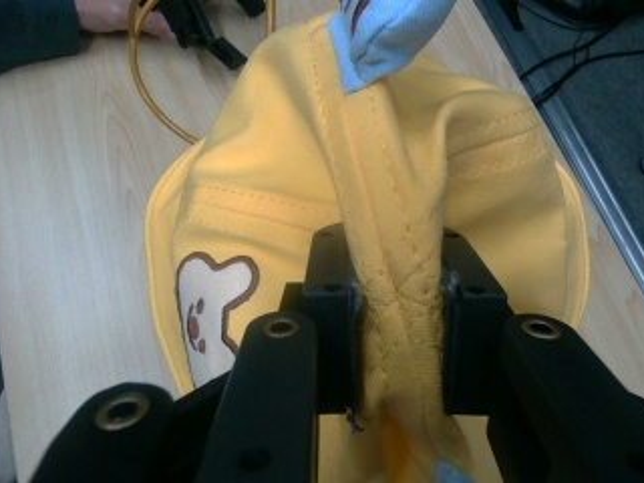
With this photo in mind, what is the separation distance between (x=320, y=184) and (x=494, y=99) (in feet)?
0.182

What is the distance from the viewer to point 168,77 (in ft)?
1.565

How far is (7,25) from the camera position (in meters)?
0.423

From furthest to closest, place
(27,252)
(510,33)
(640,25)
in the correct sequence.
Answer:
(640,25) → (510,33) → (27,252)

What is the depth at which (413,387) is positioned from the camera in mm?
86

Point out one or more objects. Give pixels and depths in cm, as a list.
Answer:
- yellow hat (389, 212): 8.8 cm

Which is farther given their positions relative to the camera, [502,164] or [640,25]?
[640,25]

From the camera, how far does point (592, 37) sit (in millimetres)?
1440

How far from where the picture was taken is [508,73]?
53.8 cm

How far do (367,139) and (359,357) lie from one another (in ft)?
0.143

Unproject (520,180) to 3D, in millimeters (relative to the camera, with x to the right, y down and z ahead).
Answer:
(64, -20, 139)

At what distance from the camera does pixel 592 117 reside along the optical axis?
4.331ft

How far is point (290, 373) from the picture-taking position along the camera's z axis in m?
0.063

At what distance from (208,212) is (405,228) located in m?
0.071

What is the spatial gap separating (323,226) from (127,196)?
14.11 inches

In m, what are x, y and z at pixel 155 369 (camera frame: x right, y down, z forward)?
(-0.142, 0.110, 0.380)

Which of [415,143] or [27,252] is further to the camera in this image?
[27,252]

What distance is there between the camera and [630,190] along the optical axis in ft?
4.078
